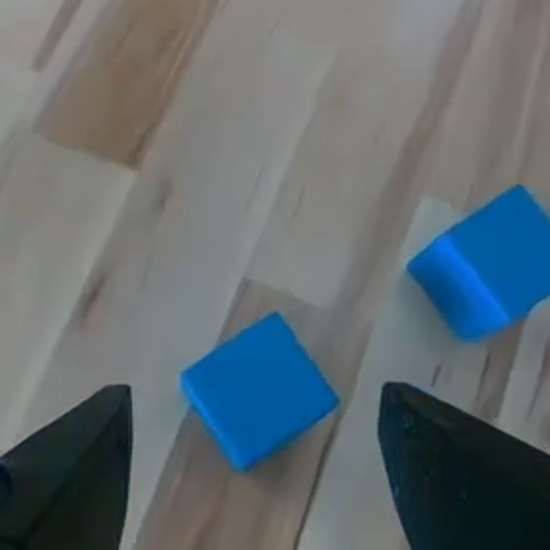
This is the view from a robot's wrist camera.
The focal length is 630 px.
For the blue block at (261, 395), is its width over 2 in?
no

